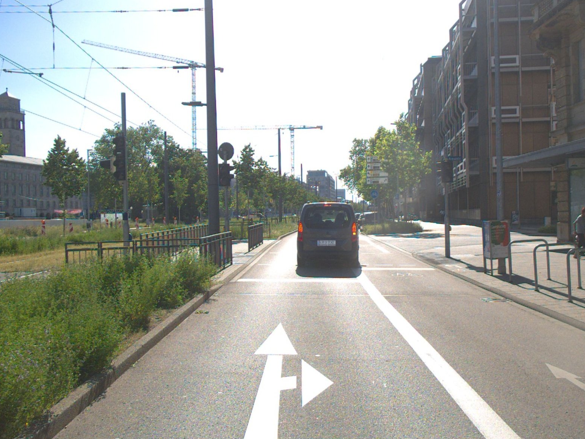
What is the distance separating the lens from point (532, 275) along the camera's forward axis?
13776mm

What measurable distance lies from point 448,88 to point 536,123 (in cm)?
1333

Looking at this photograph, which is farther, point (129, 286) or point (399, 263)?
point (399, 263)

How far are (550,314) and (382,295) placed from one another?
3.24 m

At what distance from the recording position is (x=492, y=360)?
20.8 ft

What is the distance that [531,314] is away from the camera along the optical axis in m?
9.30

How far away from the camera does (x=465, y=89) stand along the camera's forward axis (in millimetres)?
57554

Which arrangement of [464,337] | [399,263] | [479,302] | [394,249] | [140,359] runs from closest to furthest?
[140,359], [464,337], [479,302], [399,263], [394,249]

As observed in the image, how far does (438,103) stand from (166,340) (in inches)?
2732

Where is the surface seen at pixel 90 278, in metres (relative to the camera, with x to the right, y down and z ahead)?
(-3.13, 0.88, 9.53)

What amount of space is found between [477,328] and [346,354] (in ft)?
7.70

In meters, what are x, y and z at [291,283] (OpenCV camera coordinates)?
(-0.02, 1.34, 13.24)

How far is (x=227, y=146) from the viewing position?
821 inches

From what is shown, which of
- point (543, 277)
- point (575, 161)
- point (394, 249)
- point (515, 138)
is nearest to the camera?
point (543, 277)

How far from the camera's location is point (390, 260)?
63.0 feet

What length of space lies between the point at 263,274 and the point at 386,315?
241 inches

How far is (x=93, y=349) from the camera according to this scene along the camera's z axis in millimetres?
5583

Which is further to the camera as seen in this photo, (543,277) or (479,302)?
(543,277)

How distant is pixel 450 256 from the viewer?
20.5 meters

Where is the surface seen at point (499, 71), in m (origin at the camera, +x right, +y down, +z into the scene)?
(5.09, -3.48, 14.71)

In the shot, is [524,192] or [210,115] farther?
[524,192]

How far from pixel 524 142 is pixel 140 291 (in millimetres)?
48819

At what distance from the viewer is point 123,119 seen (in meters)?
15.7
